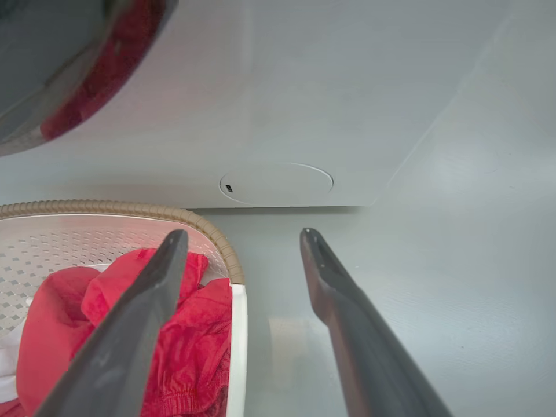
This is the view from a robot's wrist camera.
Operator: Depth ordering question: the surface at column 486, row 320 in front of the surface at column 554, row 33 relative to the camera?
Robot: yes
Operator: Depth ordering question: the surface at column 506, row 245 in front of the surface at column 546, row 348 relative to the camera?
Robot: no
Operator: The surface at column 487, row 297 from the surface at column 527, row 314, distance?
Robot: 1.5 inches
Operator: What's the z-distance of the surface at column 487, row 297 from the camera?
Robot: 11.5 inches
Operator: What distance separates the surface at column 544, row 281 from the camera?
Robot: 11.5 inches
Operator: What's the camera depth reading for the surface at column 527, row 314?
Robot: 11.1 inches
